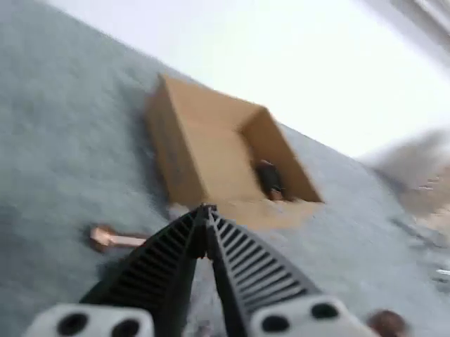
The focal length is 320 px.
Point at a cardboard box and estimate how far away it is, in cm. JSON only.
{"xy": [208, 133], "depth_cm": 37.9}
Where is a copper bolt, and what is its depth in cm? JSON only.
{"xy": [103, 236], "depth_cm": 20.9}
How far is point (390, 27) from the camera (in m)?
0.43
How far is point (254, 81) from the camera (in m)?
0.47
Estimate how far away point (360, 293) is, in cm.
34.5
